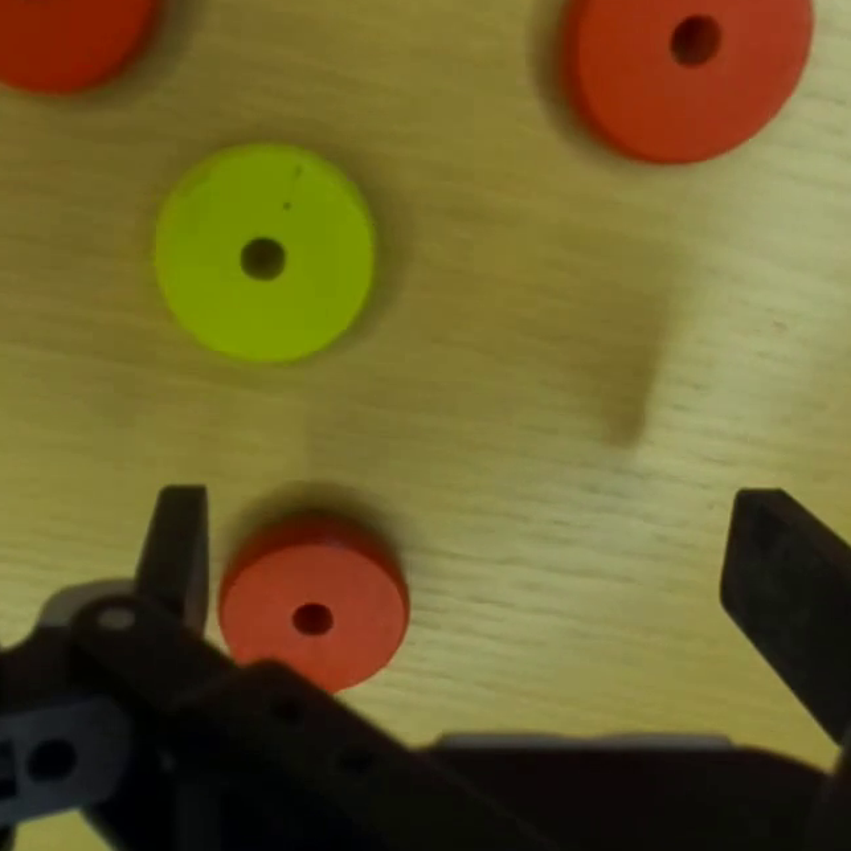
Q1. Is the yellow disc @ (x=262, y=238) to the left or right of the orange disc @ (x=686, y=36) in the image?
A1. Left

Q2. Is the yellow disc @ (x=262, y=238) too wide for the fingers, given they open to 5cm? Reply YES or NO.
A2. NO

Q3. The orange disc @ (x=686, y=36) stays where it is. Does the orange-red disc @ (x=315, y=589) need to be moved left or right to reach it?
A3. Right

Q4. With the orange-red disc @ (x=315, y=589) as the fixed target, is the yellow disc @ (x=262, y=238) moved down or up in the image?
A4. Down

